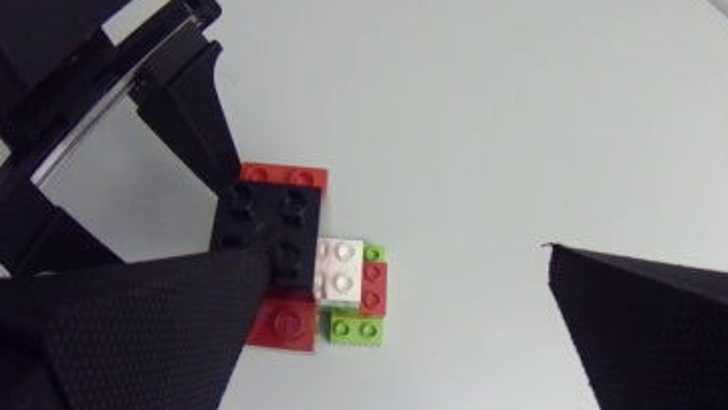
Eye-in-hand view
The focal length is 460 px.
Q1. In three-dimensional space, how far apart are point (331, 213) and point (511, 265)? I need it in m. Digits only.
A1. 0.130

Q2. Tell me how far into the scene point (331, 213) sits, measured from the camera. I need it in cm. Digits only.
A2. 31.7

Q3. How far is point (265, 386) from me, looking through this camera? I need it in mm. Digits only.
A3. 272

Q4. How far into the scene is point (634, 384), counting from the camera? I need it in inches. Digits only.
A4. 2.8

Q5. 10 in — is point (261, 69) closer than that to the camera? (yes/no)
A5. No.

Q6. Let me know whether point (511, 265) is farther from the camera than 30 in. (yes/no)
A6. No.

